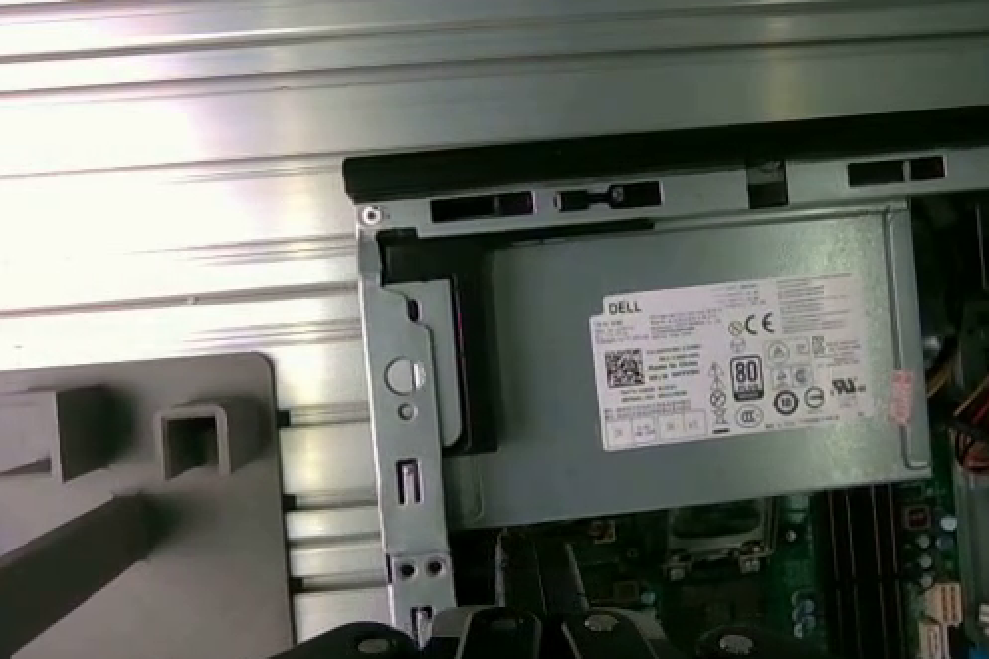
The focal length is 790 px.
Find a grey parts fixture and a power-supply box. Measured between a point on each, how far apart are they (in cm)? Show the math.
Grey parts fixture: pixel (90, 486), depth: about 36.1 cm
Power-supply box: pixel (705, 353), depth: about 21.9 cm
Offset in the image plane: about 25.5 cm
Depth offset = 36.1 - 21.9 = 14.2 cm
Straight-line distance = sqrt(offset in the image plane^2 + depth offset^2) = sqrt(25.5^2 + 14.2^2) = 29.2 cm
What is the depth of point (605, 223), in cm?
21.0
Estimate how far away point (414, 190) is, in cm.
20.4
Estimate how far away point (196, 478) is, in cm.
36.4
